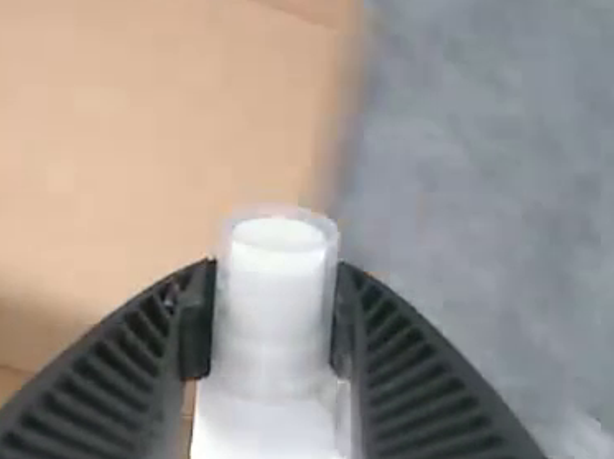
nearer the camera, the surface at column 353, row 287 or the open cardboard box @ column 56, row 101 = The surface at column 353, row 287
depth at the surface at column 420, row 68 = 26cm
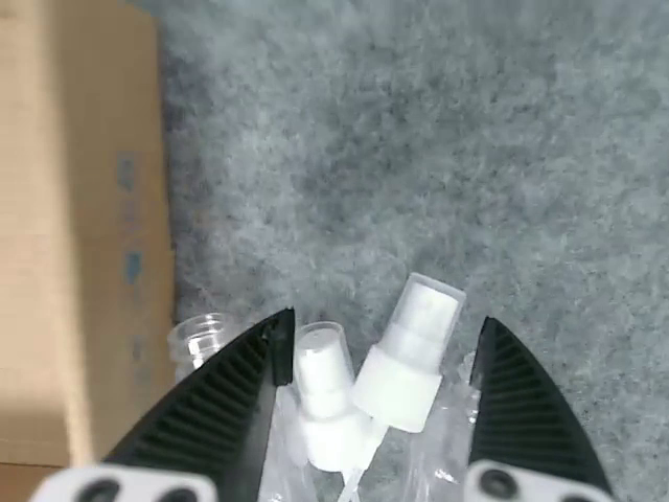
depth at the surface at column 568, row 377 = 16cm
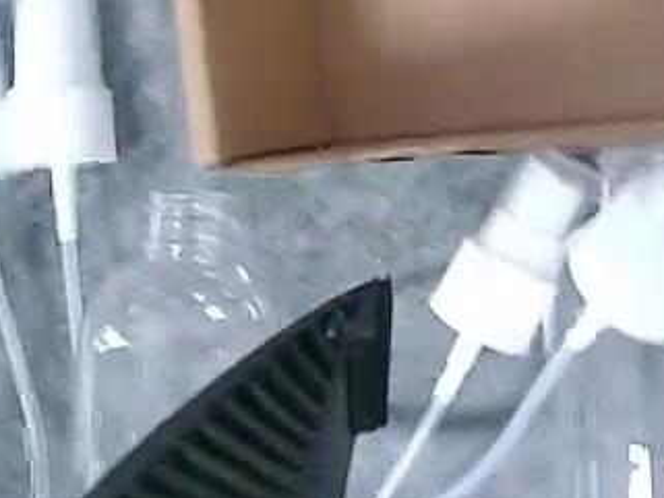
depth at the surface at column 13, row 156 = 24cm
